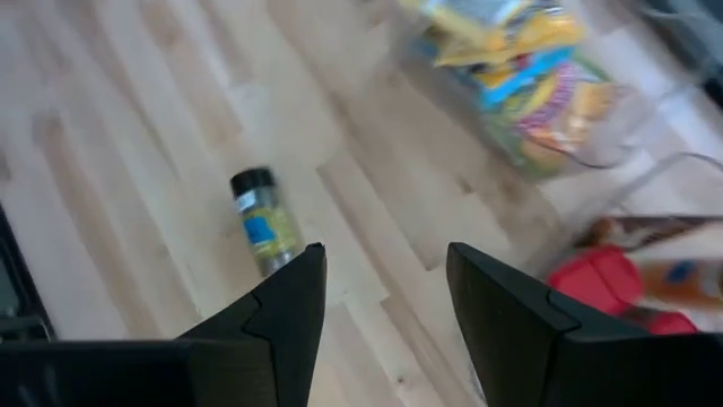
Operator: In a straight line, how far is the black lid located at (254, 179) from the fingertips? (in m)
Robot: 0.271 metres
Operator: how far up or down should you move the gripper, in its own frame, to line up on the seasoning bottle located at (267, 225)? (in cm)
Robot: down: 8.5 centimetres
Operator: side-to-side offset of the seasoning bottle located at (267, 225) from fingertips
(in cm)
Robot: left: 9.7 centimetres
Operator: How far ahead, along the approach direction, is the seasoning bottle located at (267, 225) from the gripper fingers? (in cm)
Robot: 21.8 centimetres
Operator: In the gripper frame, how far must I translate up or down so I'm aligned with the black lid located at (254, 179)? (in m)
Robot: down: 0.047 metres
